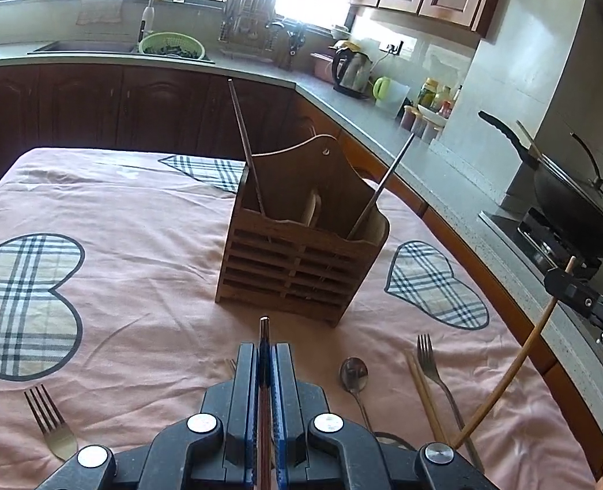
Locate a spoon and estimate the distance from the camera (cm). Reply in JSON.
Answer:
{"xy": [354, 377], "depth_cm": 36.8}

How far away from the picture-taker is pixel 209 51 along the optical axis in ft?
5.423

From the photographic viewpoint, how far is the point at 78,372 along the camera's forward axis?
270 mm

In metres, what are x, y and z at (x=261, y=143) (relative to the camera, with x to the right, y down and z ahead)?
(-0.177, -0.470, 1.612)

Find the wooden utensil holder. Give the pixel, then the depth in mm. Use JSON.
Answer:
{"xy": [302, 250], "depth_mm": 369}

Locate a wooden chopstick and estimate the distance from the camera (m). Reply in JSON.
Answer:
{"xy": [425, 399], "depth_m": 0.372}

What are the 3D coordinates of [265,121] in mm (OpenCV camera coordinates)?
(-153, -555, 1555)

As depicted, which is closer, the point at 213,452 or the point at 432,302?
the point at 213,452

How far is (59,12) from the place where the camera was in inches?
49.78

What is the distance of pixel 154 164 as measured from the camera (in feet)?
2.026

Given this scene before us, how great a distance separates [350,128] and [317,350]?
0.875 metres

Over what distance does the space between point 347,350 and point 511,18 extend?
3.856ft

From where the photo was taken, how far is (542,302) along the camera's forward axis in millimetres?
556

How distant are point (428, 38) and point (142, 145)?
58.12 inches

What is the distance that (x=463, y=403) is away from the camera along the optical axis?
0.383 metres

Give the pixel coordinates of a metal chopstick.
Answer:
[263,423]

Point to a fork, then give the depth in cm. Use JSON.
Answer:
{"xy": [429, 360], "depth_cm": 42.6}

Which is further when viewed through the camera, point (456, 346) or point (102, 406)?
point (456, 346)

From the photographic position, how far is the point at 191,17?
1570 millimetres

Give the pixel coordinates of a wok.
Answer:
[576,210]

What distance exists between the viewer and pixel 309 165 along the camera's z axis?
37.8 centimetres

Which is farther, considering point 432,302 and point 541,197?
point 541,197

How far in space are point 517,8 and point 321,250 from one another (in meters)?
1.139
